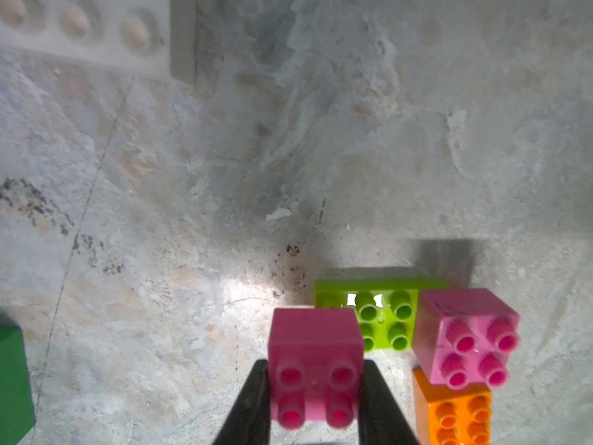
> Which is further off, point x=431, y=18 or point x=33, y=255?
I'd go with point x=33, y=255.
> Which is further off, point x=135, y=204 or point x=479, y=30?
I'd go with point x=135, y=204.
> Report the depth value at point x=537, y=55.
The camera is 96 mm from point x=537, y=55.
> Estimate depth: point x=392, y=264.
Looks like 123 mm.
